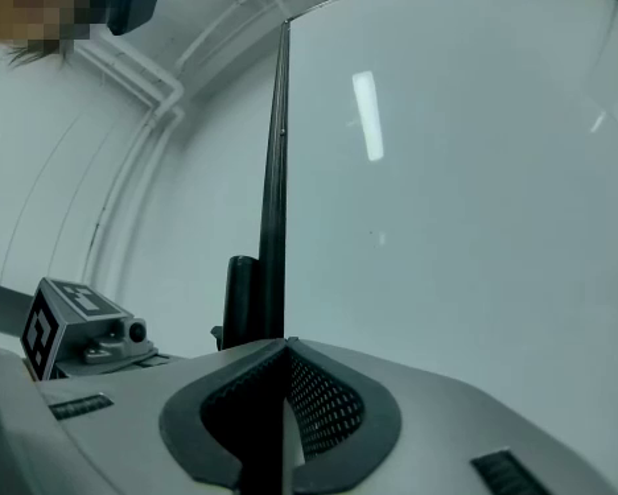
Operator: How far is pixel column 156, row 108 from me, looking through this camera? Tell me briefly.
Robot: Estimated at 111.2 centimeters.
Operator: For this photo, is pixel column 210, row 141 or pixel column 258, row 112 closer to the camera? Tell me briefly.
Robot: pixel column 258, row 112
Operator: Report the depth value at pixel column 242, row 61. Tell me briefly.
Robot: Looks like 137.8 centimeters.
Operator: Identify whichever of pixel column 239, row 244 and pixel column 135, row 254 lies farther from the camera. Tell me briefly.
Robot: Farther: pixel column 135, row 254
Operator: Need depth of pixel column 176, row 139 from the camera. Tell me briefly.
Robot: Roughly 137.6 centimeters.
